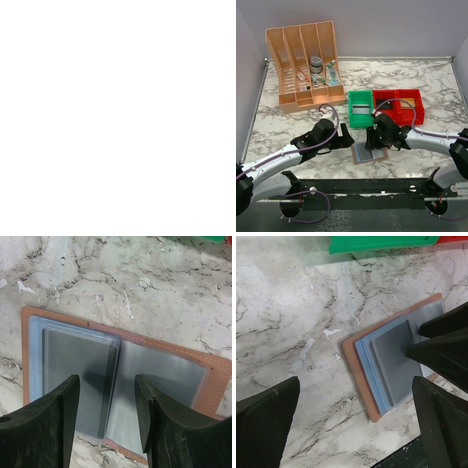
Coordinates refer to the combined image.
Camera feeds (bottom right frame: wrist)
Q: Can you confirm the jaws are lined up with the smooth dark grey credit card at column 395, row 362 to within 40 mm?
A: No.
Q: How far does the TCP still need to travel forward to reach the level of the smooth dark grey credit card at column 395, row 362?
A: Approx. 6.5 cm.
